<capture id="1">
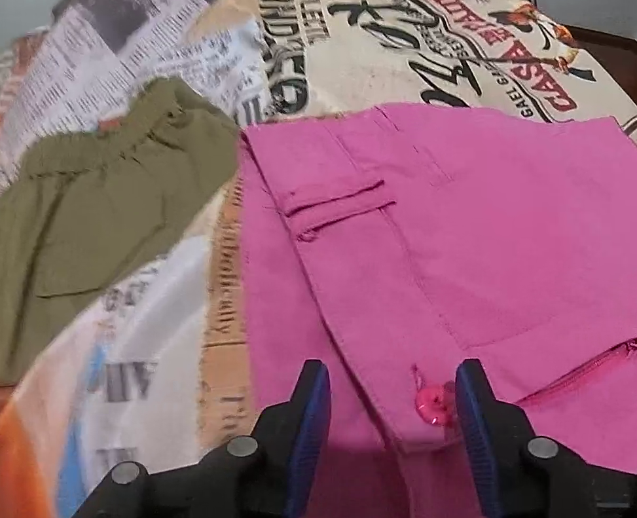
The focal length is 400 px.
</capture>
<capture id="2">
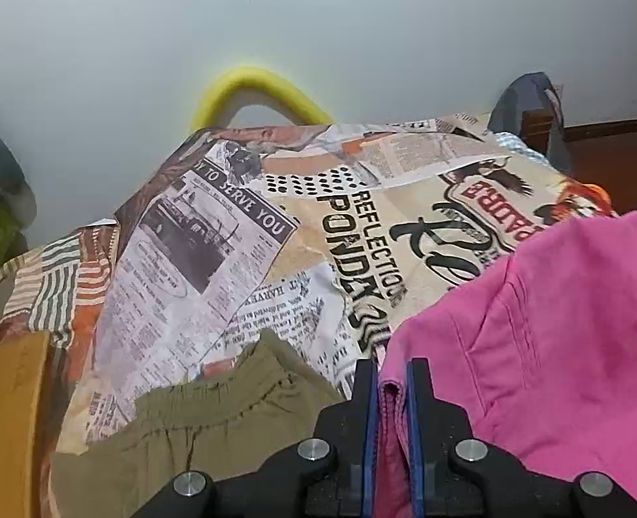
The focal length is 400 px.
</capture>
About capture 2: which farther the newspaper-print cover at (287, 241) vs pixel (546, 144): Pixel (546, 144).
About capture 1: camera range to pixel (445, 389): 126 millimetres.
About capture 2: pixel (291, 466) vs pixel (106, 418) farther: Pixel (106, 418).
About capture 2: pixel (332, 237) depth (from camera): 487 millimetres.
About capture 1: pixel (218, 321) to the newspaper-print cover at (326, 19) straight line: 365 millimetres.
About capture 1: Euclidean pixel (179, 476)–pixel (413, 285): 111 millimetres.
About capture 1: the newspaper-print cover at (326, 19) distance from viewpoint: 384 millimetres.
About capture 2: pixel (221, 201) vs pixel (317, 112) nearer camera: Pixel (221, 201).
